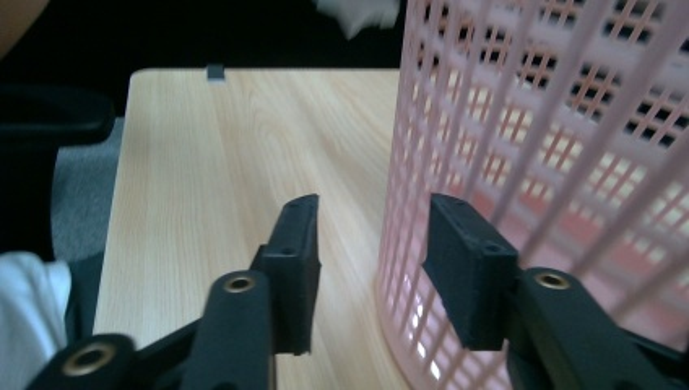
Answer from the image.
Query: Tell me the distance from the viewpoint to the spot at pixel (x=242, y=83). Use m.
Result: 0.424 m
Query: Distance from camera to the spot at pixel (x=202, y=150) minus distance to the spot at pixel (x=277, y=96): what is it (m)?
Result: -0.104 m
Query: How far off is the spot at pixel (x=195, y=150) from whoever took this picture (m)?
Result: 0.304 m
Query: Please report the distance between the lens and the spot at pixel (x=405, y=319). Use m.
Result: 0.175 m
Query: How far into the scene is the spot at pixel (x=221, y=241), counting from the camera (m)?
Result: 0.233 m
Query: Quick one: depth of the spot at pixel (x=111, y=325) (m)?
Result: 0.179 m
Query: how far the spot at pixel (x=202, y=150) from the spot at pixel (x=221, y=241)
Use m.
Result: 0.109 m
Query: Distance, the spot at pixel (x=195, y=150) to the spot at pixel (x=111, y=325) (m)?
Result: 0.164 m
